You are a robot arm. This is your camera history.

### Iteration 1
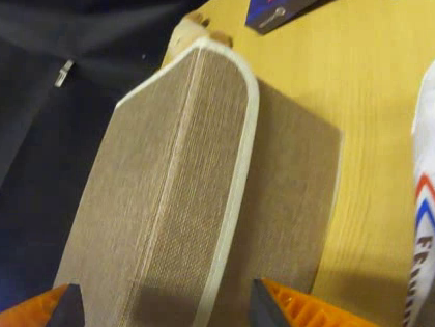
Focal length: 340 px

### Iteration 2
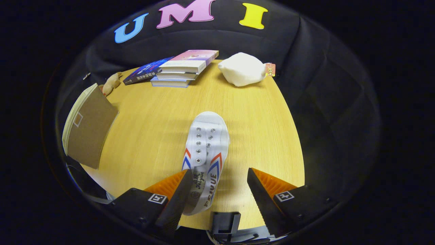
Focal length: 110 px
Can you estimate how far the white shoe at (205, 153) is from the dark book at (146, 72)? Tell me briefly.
Best guess: 461 millimeters.
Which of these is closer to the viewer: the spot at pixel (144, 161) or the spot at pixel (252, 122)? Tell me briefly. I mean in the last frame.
Closer: the spot at pixel (144, 161)
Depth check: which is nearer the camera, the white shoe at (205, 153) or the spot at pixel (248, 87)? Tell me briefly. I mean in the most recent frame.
The white shoe at (205, 153) is nearer the lens.
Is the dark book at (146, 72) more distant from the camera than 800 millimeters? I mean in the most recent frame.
Nope
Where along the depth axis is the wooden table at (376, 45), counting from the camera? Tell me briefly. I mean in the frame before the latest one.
331 millimeters or so.
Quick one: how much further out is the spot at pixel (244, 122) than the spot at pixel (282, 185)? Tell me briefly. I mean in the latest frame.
Something like 205 millimeters.
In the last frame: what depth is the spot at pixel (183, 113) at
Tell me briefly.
It's 304 millimeters away.
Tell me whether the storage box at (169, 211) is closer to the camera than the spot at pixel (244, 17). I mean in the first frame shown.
Yep
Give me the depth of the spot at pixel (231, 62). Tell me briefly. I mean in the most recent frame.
The spot at pixel (231, 62) sits about 311 millimeters away.
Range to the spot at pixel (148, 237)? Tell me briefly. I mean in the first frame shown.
The depth is 201 millimeters.
